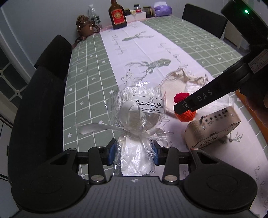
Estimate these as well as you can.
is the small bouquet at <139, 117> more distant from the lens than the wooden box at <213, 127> no
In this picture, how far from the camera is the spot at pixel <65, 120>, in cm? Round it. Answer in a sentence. Looking through the camera, the spot at pixel <65, 120> is about 34 cm away.
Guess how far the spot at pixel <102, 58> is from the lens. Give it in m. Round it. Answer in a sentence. Along the camera's viewing axis, the spot at pixel <102, 58> is 0.49 m out.
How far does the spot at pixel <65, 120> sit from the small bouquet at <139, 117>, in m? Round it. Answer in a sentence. The segment joining the small bouquet at <139, 117> and the spot at pixel <65, 120> has a length of 0.31 m.
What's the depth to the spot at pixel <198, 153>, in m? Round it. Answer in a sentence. Looking through the camera, the spot at pixel <198, 153> is about 0.08 m away.
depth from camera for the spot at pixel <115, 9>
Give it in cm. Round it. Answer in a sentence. The z-distance from the camera to the spot at pixel <115, 9> is 57 cm.
